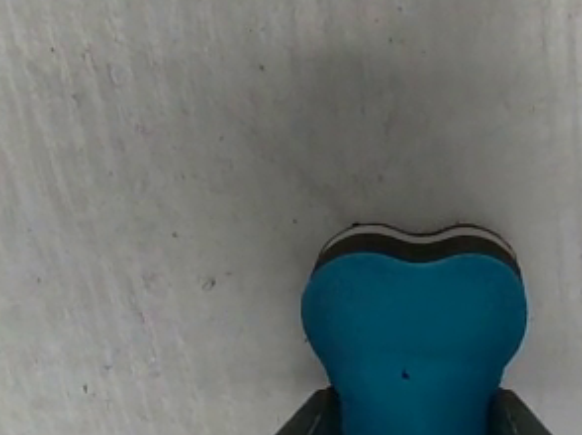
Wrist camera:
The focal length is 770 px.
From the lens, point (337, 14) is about 14.2 centimetres away.
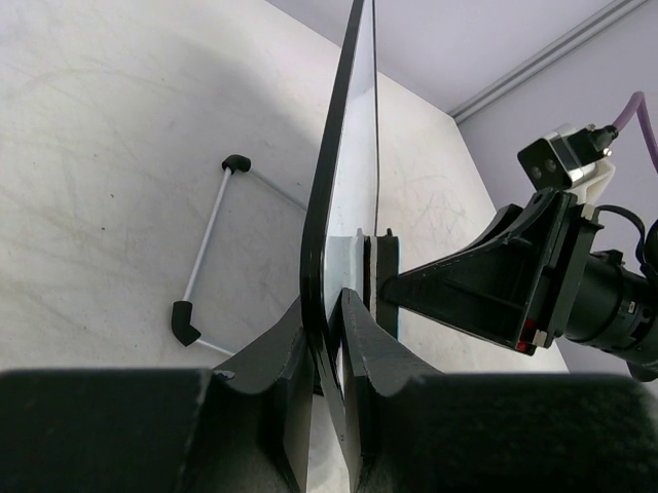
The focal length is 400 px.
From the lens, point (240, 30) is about 41.1 centimetres away.
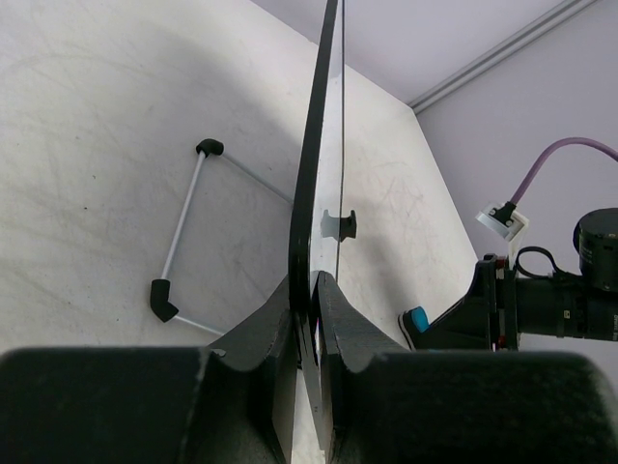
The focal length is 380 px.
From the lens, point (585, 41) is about 73.8 centimetres away.
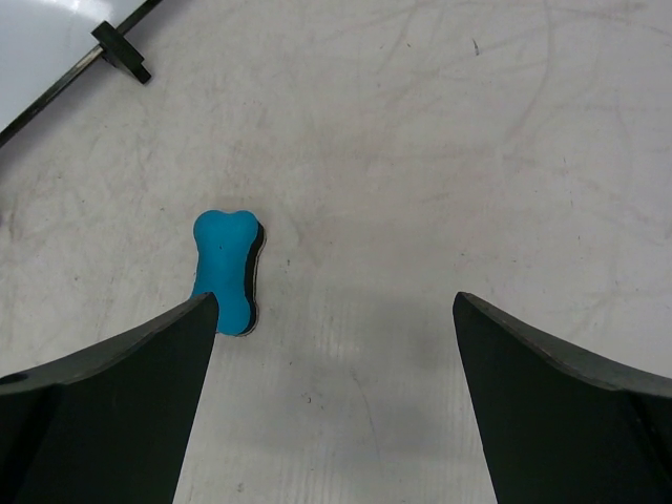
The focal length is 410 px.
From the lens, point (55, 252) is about 26.7 centimetres away.
